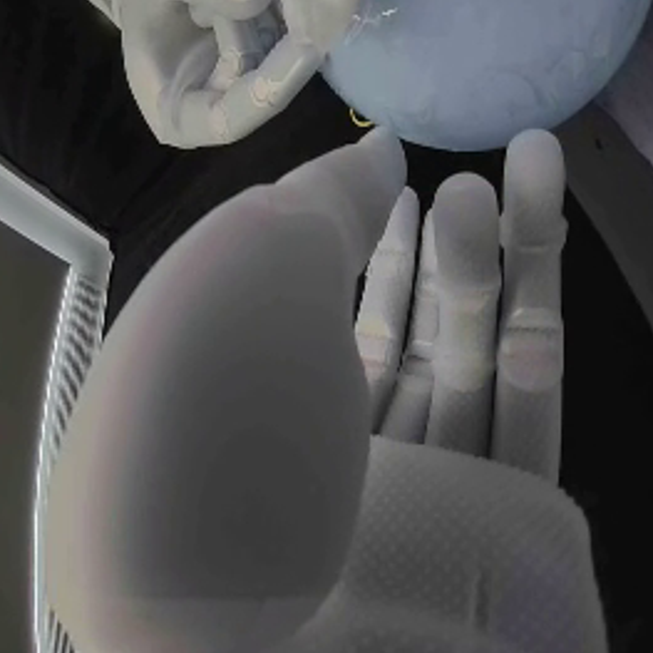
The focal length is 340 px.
Q: Estimate the camera's range to pixel (65, 150). Measure in m. Roughly is fine. Answer in a sentence.
A: The photo places pixel (65, 150) at a depth of 0.97 m.
Q: Along the viewing direction, how far away is pixel (68, 28) (m)? Roughly is fine. Answer in a sentence.
A: Pixel (68, 28) sits 0.67 m from the camera.
Q: From the viewpoint of this shot, is pixel (112, 90) under 0.6 m away?
A: no
Q: Tell me which of pixel (127, 261) and pixel (18, 319) is more distant from the lens. Answer in a sentence.
A: In terms of distance to the camera, between pixel (127, 261) and pixel (18, 319) the larger belongs to pixel (127, 261).
Q: Guess how far pixel (45, 351) is from the lens. Measure in m. Roughly is fine. Answer in a sentence.
A: Pixel (45, 351) lies at roughly 1.00 m from the camera.
Q: From this vantage point, how far off is pixel (55, 249) (m)? Roughly is fine. Answer in a sentence.
A: The camera is separated from pixel (55, 249) by 1.09 m.
Q: If you measured straight from pixel (55, 249) to pixel (127, 261) with a ruler, what would you get (m)? Roughly is fine. Answer in a sentence.
A: The 3D distance between pixel (55, 249) and pixel (127, 261) comes to 0.33 m.
